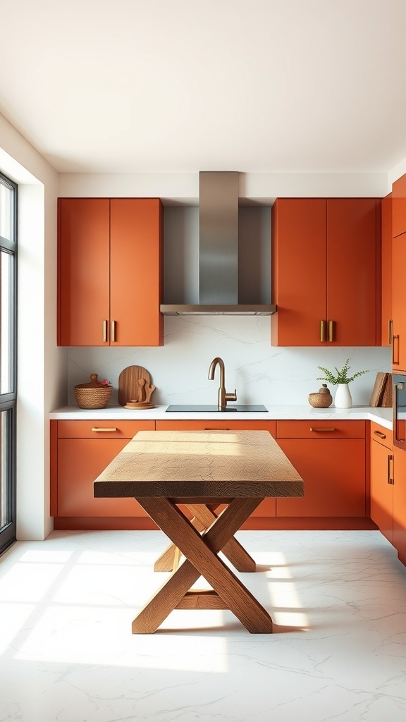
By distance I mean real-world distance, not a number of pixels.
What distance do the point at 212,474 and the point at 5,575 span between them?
1761mm

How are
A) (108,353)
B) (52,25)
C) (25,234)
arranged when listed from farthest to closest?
(108,353)
(25,234)
(52,25)

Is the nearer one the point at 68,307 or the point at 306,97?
the point at 306,97

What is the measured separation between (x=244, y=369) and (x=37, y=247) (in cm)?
186

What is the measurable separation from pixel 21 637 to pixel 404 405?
89.1 inches

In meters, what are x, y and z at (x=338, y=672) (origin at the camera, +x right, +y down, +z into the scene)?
(0.55, 1.26, 2.50)

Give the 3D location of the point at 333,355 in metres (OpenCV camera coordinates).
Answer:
(1.05, -0.05, 4.99)

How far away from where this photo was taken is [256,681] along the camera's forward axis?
2443 mm

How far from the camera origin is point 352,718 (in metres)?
2.18

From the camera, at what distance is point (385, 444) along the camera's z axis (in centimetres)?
398

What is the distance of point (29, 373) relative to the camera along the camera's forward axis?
427cm

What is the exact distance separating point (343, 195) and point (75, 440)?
105 inches

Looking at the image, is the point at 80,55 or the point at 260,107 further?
the point at 260,107

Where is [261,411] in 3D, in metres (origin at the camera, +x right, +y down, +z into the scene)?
(0.42, 0.36, 4.48)

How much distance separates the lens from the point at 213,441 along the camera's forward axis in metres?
3.43

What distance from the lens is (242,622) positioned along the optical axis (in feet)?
9.43

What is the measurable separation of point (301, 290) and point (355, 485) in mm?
1471

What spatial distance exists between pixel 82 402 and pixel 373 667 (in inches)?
110

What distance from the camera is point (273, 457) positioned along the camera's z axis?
2.92m

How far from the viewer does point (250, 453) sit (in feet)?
9.96

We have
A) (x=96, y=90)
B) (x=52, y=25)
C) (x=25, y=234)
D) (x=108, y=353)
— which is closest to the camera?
(x=52, y=25)

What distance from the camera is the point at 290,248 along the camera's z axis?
15.1 feet

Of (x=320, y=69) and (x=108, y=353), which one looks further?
(x=108, y=353)
